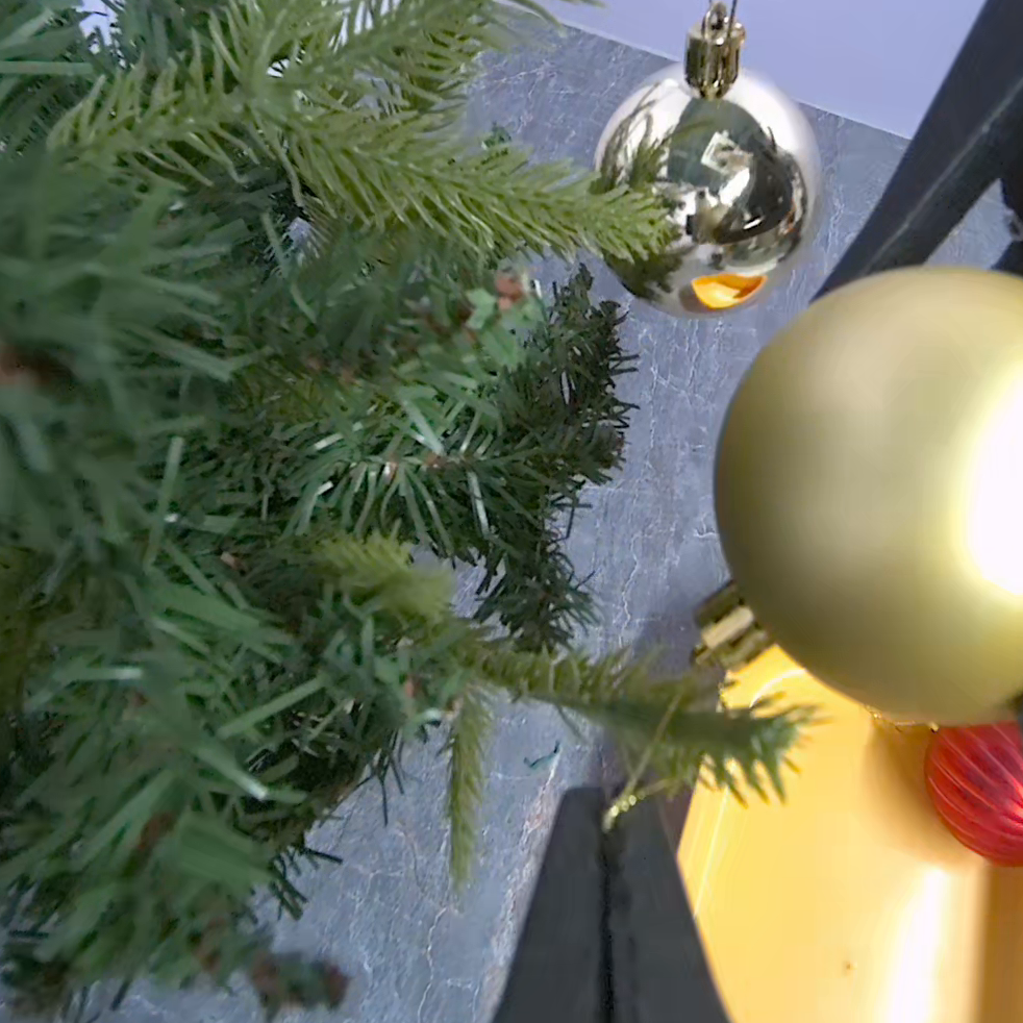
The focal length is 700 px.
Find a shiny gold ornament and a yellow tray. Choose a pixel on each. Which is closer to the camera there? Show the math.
Shiny gold ornament: pixel (710, 139), depth: about 16.1 cm
Yellow tray: pixel (884, 946), depth: about 29.2 cm
Compare the depths: 16.1 < 29.2
Answer: shiny gold ornament
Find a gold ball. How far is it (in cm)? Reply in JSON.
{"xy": [947, 477], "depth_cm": 7.5}
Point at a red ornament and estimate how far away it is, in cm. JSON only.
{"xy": [1009, 807], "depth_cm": 28.2}
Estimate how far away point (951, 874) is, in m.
0.306
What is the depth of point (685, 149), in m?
0.162
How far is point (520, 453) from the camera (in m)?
0.174
